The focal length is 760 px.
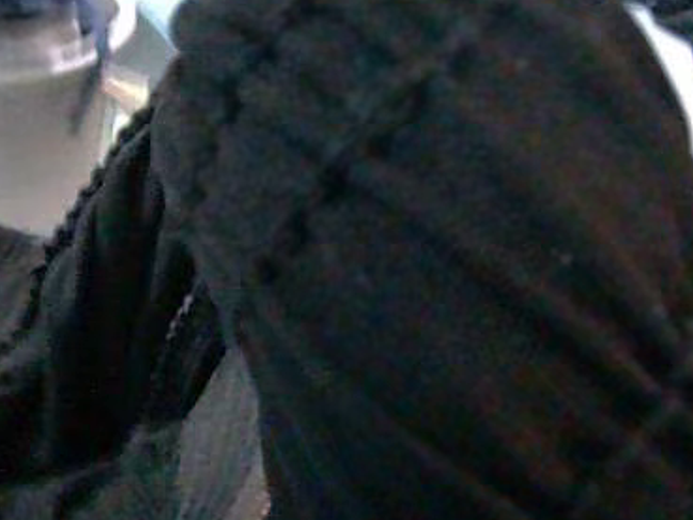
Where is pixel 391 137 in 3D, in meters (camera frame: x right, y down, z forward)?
(0.004, -0.010, 0.061)

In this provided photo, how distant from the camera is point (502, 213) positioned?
6.1 centimetres

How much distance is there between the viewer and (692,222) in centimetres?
6.9

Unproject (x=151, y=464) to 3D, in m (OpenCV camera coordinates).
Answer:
(-0.022, 0.023, 0.084)

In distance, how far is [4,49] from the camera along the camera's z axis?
63.2 centimetres

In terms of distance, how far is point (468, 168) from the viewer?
2.40 inches

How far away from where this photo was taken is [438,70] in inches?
2.38

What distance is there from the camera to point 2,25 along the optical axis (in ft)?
2.03

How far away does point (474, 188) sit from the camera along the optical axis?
0.06 meters

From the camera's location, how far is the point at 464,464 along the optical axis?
6.1 centimetres

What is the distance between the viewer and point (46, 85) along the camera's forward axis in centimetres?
65.3

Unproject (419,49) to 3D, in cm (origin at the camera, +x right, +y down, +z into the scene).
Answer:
(0.6, -1.7, 6.1)
